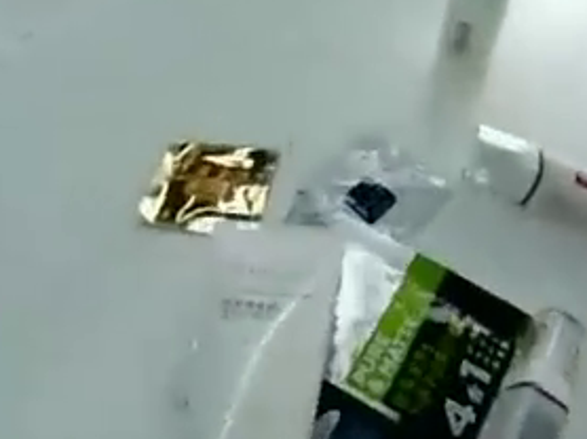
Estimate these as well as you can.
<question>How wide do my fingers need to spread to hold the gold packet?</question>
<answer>Just about 65 millimeters.</answer>
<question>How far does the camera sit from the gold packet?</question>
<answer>Around 240 millimeters.</answer>
